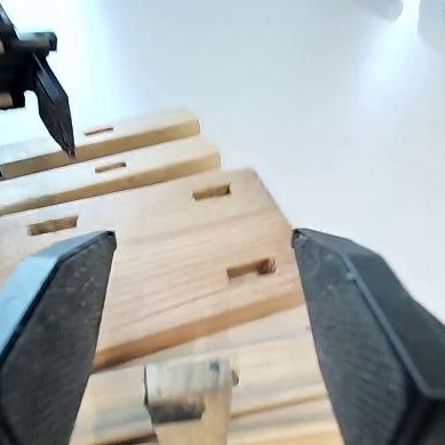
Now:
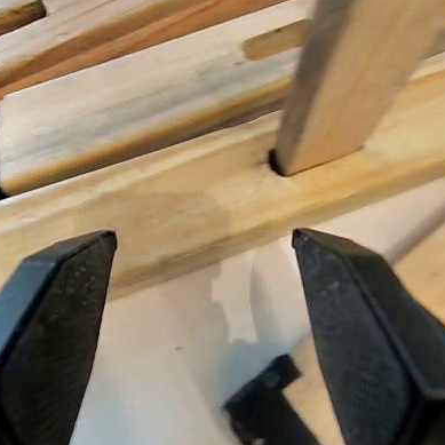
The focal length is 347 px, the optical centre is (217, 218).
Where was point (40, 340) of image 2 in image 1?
on the gripper
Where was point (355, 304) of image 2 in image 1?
on the gripper
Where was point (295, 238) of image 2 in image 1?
on the gripper
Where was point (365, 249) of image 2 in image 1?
on the gripper
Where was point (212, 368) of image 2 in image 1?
out of view
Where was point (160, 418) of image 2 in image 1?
out of view
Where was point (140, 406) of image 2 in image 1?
out of view
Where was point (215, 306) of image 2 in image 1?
out of view
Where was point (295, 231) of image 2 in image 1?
on the gripper
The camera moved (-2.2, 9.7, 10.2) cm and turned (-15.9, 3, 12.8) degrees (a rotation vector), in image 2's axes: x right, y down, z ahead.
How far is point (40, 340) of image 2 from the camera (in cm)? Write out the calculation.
Match in image 1: it moves with the camera, so can't triangulate
Estimated depth ≈ 6.1 cm
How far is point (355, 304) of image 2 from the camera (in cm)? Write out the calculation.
Match in image 1: it moves with the camera, so can't triangulate
Estimated depth ≈ 6.5 cm
